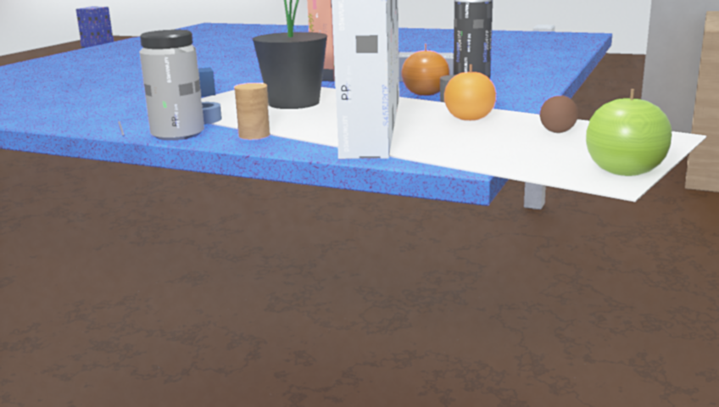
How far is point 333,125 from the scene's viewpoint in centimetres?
92.8

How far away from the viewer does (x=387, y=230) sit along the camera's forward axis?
225.7cm

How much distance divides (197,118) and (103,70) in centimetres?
54.8

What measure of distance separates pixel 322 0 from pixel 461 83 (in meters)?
0.353

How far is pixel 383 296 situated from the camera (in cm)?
185.8

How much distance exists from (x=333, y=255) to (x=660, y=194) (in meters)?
1.135

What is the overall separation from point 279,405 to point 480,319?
534mm

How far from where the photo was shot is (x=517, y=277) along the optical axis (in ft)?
6.340

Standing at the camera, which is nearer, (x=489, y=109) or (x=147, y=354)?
(x=489, y=109)

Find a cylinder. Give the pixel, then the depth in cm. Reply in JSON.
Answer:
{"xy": [252, 111], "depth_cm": 86.3}

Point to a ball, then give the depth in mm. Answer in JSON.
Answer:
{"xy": [559, 114], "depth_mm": 836}

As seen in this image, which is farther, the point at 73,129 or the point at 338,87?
the point at 73,129

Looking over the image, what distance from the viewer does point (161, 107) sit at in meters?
0.867

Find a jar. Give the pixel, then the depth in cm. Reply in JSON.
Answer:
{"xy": [171, 84], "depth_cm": 85.8}

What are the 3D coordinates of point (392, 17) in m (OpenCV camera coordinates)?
(0.037, -0.208, 0.847)

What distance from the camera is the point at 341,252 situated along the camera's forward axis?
2115mm

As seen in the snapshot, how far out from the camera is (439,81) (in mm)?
1045

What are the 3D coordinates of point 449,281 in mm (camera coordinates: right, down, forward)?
(230, 198, 1926)

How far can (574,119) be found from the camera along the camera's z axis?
2.763ft

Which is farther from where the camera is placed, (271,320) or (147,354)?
(271,320)
